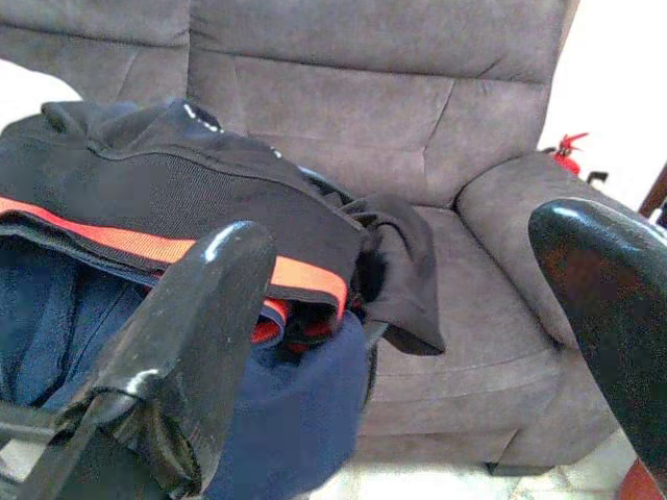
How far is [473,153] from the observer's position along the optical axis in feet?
3.25

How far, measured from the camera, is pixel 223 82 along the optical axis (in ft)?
3.05

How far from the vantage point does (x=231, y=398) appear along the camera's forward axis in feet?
0.25

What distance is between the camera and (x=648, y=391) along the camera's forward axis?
68mm

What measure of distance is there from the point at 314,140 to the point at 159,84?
1.159 ft

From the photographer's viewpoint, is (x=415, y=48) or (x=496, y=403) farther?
(x=415, y=48)

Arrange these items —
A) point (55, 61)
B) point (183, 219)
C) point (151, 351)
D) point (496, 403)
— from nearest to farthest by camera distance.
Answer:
point (151, 351) → point (183, 219) → point (496, 403) → point (55, 61)

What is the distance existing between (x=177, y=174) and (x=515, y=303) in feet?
2.24

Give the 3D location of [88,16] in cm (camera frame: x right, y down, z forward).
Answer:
(-51.7, -46.4, 87.3)

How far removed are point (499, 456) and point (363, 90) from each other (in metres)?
0.82

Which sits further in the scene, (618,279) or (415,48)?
(415,48)

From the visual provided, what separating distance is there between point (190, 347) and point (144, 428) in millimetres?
12

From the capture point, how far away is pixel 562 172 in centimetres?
94.1

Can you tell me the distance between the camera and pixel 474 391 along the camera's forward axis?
25.95 inches

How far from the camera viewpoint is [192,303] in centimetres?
6.4

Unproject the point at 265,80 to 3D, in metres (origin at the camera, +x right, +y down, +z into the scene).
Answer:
(-0.160, -0.353, 0.930)

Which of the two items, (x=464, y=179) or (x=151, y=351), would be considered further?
(x=464, y=179)

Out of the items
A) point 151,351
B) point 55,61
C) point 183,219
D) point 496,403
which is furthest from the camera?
point 55,61

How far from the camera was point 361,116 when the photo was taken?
948mm

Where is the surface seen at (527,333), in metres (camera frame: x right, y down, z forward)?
(0.313, 0.152, 0.698)

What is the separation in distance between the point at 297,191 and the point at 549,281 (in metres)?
0.18

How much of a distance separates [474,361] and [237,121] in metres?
0.68

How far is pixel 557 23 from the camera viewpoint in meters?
0.98
